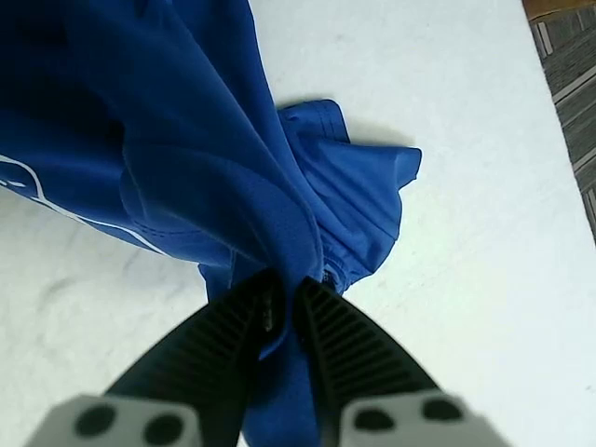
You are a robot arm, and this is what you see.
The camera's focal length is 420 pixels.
Q: Next, the distance between the spot at <38, 167> and the spot at <376, 269>. Use cm.
A: The real-world distance between the spot at <38, 167> and the spot at <376, 269> is approximately 20.5 cm.
Q: Is it the spot at <561, 425> or the spot at <376, 269> that's closer to the camera?
A: Between the spot at <561, 425> and the spot at <376, 269>, the lens is nearest to the spot at <376, 269>.
Q: the spot at <38, 167> or the spot at <390, 423> nearer to camera
A: Between the spot at <390, 423> and the spot at <38, 167>, the nearer to the camera turns out to be the spot at <390, 423>.
Q: Does the spot at <369, 426> or the spot at <22, 258> sit farther from the camera?
A: Of the spot at <369, 426> and the spot at <22, 258>, the more remote from the camera is the spot at <22, 258>.
Q: Where along the depth axis is the spot at <322, 233>, counting from the camera (cm)?
A: The distance from the camera to the spot at <322, 233> is 26.3 cm.
